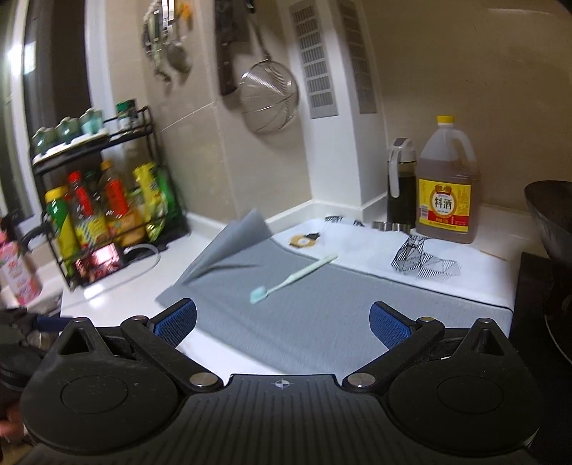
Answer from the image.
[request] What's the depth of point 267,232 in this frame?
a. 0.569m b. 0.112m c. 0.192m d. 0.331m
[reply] a.
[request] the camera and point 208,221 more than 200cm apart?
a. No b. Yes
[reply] a.
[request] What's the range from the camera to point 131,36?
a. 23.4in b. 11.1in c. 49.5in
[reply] a.
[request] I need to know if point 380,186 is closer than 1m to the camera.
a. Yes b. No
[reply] a.
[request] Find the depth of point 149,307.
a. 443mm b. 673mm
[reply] a.
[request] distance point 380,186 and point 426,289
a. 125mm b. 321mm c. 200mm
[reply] b.
